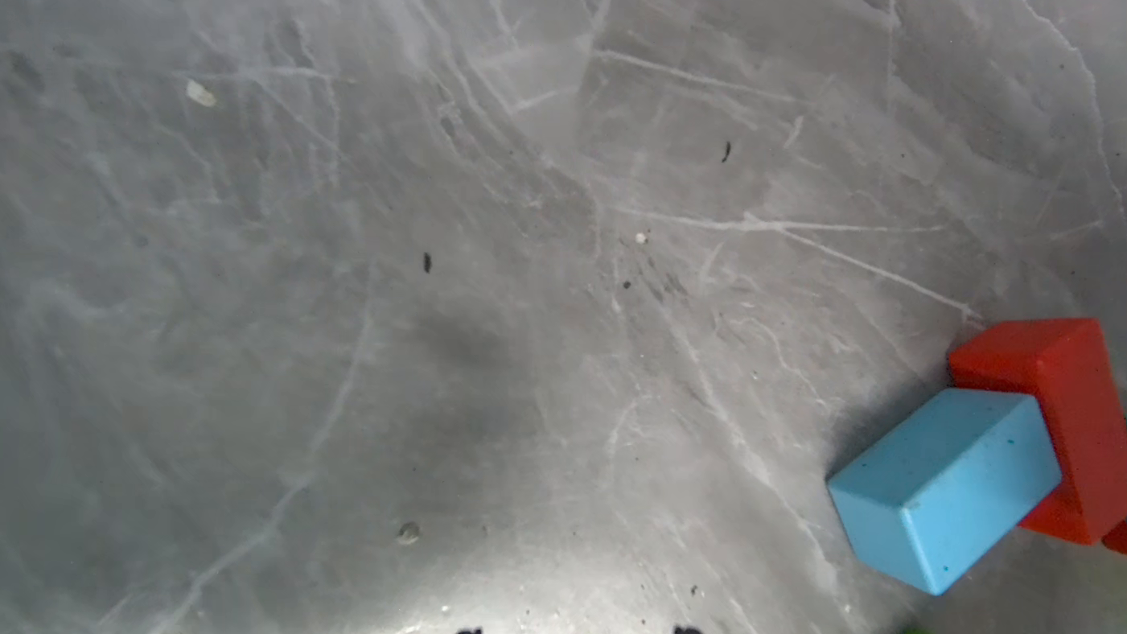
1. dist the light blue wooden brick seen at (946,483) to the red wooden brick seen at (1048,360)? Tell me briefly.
Best guess: 5.0 cm.
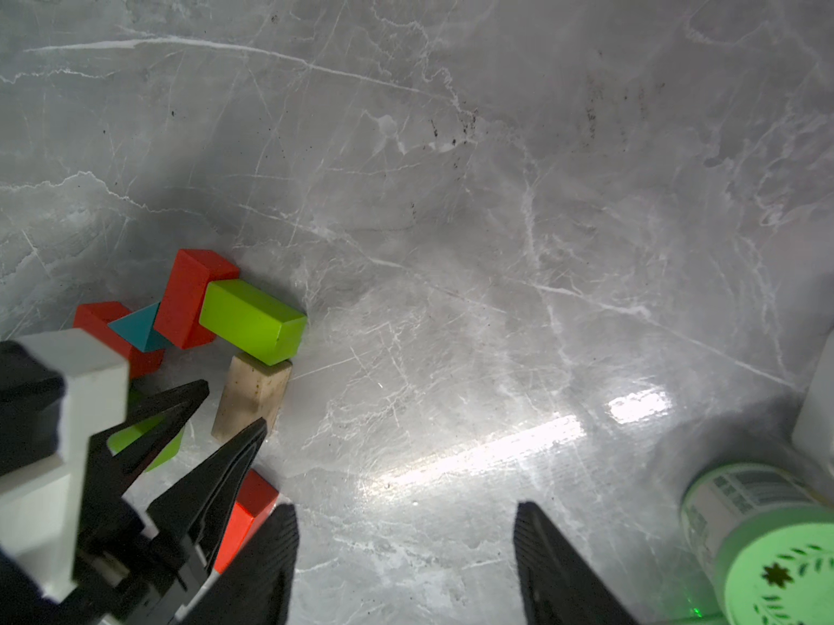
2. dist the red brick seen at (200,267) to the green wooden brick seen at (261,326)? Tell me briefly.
Best guess: 5.9 cm.
